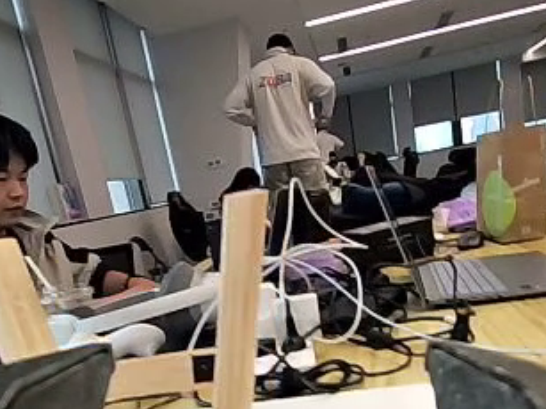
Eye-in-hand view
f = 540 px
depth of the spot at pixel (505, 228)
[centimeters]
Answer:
Approximately 131.2 cm.
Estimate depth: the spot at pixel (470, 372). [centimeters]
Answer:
Approximately 7.9 cm.
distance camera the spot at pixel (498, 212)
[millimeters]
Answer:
Approximately 1335 mm.
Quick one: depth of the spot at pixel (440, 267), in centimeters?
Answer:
Approximately 106.5 cm.
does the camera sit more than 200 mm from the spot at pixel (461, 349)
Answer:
No.
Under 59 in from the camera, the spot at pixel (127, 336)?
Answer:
Yes.
